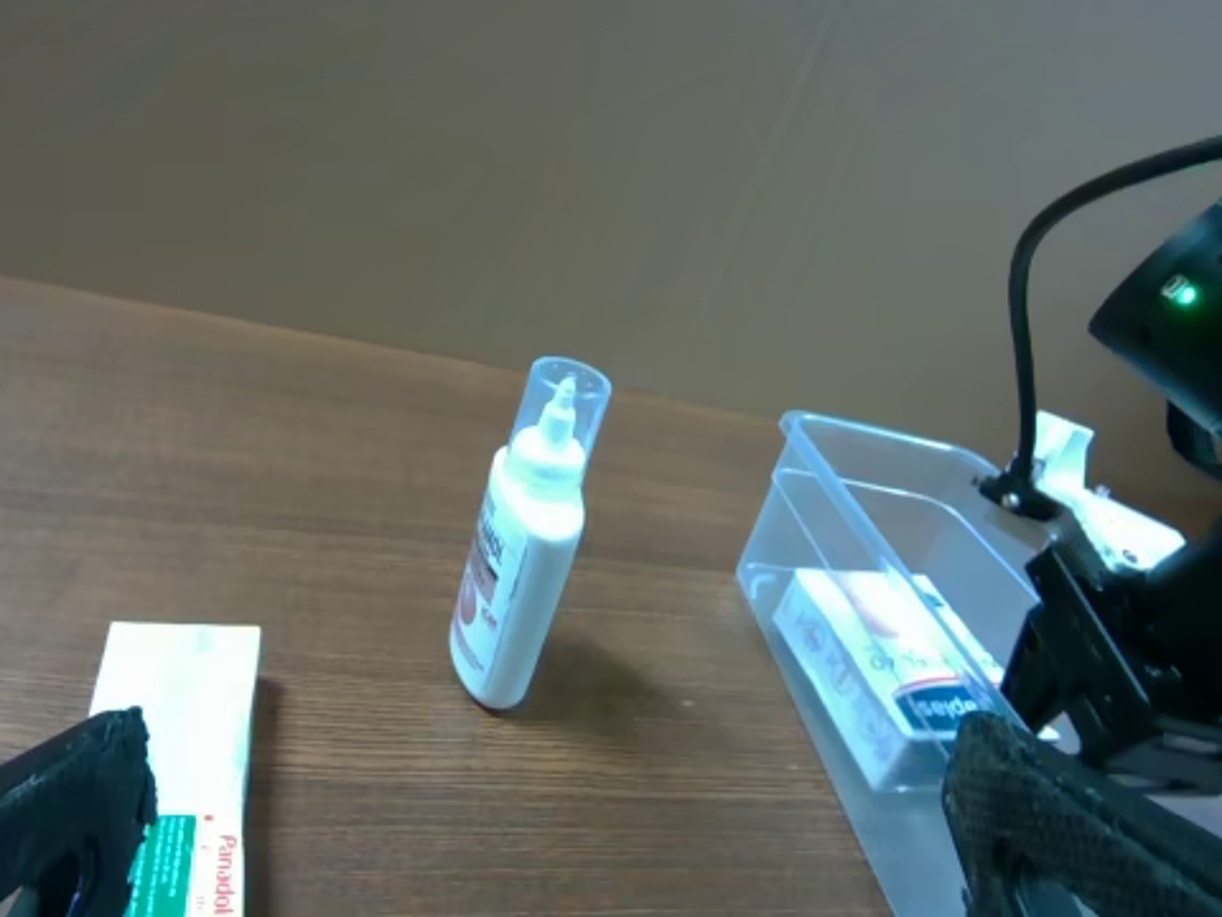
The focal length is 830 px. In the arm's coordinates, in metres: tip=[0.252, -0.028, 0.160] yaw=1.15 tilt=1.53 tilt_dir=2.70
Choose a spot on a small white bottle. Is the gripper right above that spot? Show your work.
Small white bottle: pixel (533, 518)
Where the gripper would land: below the picture
Error right in the picture: about 0.015 m
Error up in the picture: about 0.175 m
Picture right, in the arm's axes = (cos(yaw), sin(yaw)) = (cos(1.15), sin(1.15)) = (0.408, 0.913)
Picture up, in the arm's axes = (-sin(yaw), cos(yaw)) = (-0.913, 0.408)
Move = error right * picture right + error up * picture up = 0.015 * (0.408, 0.913) + 0.175 * (-0.913, 0.408) = (-0.154, 0.085) m
Goal = tip + move = (0.252, -0.028) + (-0.154, 0.085) = (0.098, 0.057) m
Distance to move = sqrt((-0.154)^2 + 0.085^2) = 0.176 m
Lined up (within 0.02 m)? 0.176 >= 0.02, so no
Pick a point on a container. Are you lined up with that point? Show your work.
Container: pixel (889, 495)
Where the gripper would land: below the picture
Error right in the picture: about 0.227 m
Error up in the picture: about 0.330 m
Picture right, in the arm's axes = (cos(yaw), sin(yaw)) = (cos(1.15), sin(1.15)) = (0.408, 0.913)
Picture up, in the arm's axes = (-sin(yaw), cos(yaw)) = (-0.913, 0.408)
Move = error right * picture right + error up * picture up = 0.227 * (0.408, 0.913) + 0.330 * (-0.913, 0.408) = (-0.209, 0.342) m
Goal = tip + move = (0.252, -0.028) + (-0.209, 0.342) = (0.043, 0.314) m
Distance to move = sqrt((-0.209)^2 + 0.342^2) = 0.401 m
Lined up (within 0.02 m)? 0.401 >= 0.02, so no
